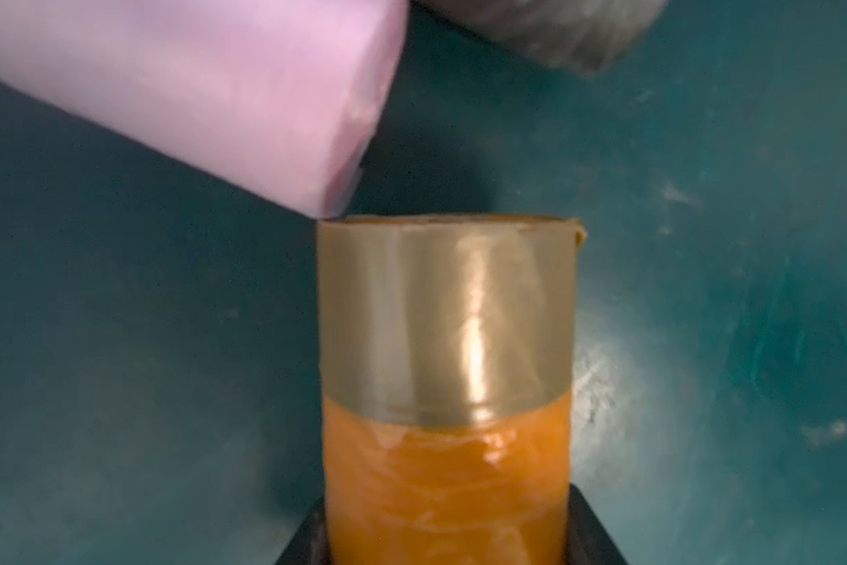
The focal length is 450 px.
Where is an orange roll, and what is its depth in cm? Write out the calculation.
Pixel: (414, 553)
Opposite edges: (324, 416), (569, 416)
Size in pixels = 569 − 324 = 245 px
Physical size ≈ 4.1 cm
Distance = focal length × physical size ÷ size in pixels = 450 × 4.1 ÷ 245 = 7.5 cm
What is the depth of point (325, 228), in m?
0.073
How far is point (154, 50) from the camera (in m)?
0.065
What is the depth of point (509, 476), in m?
0.070
